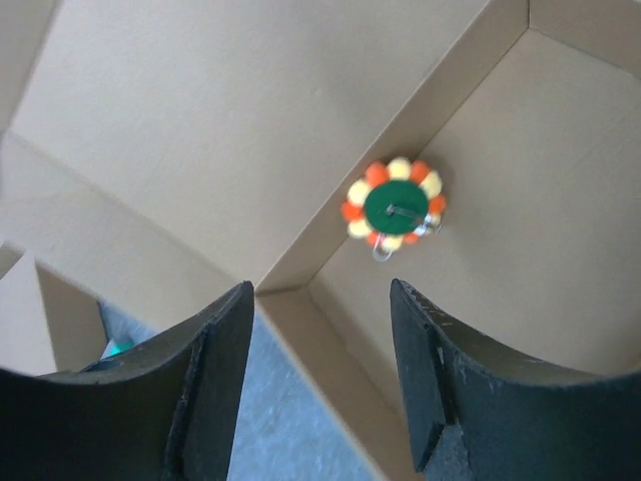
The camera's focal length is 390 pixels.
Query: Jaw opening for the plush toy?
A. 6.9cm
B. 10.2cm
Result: A.
